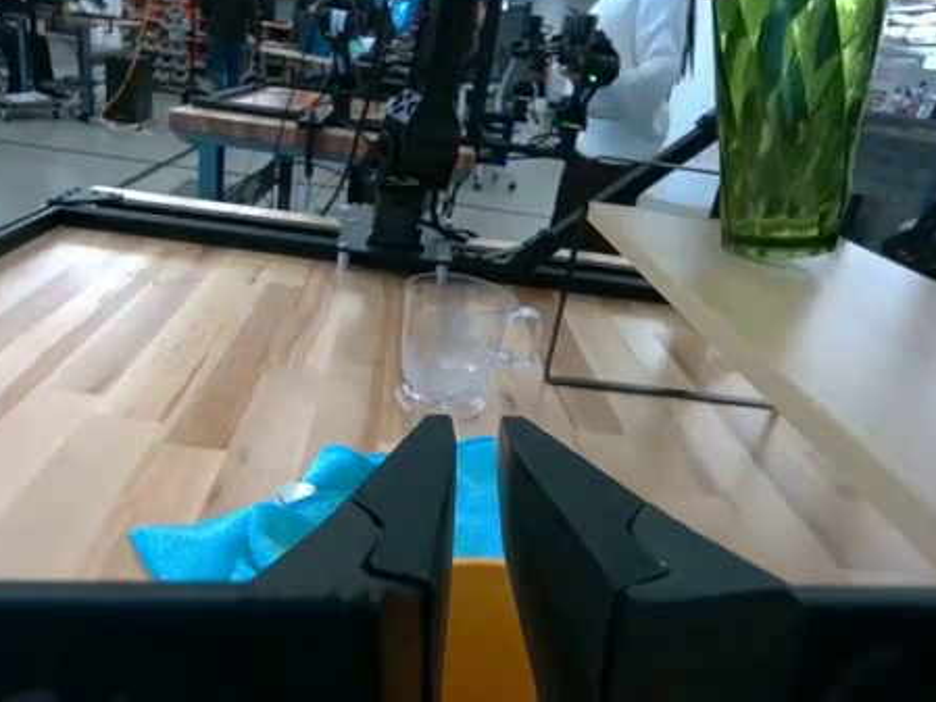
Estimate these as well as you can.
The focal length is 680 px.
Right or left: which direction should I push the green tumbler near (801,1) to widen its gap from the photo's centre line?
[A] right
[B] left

A

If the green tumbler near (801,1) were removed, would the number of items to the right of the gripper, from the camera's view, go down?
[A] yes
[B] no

A

